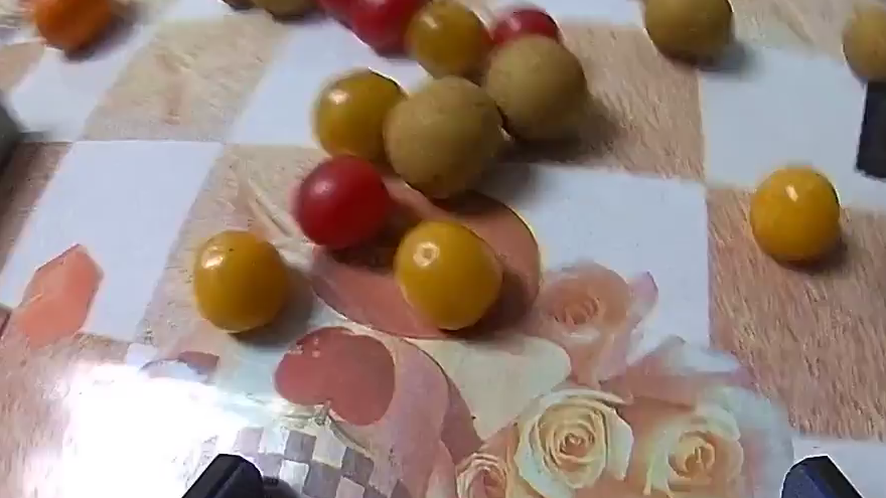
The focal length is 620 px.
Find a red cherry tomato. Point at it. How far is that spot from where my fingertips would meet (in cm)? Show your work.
Where the fingertips would meet: at (518, 442), depth: about 13.1 cm
Red cherry tomato: at (342, 204), depth: about 12.1 cm
Forward = object depth - fingertip depth = 12.1 - 13.1 = -1.0 cm
Right of the fingertips: about -3.5 cm
Down from the fingertips: about -5.0 cm
Straight-line distance = sqrt(forward^2 + right^2 + down^2) = sqrt((-1.0)^2 + (-3.5)^2 + (-5.0)^2) = 6.2 cm
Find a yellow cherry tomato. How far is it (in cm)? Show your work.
Location: (449, 277)
Opposite edges: (409, 231), (484, 314)
Span in pixels = sqrt((484 - 409)^2 + (314 - 231)^2) = 112 px
Physical span: about 2.1 cm
Distance from the camera = focal length * physical span / span in pixels = 620 * 2.1 / 112 = 11.6 cm
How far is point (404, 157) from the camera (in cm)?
13.0
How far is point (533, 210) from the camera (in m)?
0.143
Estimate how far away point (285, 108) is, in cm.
16.2
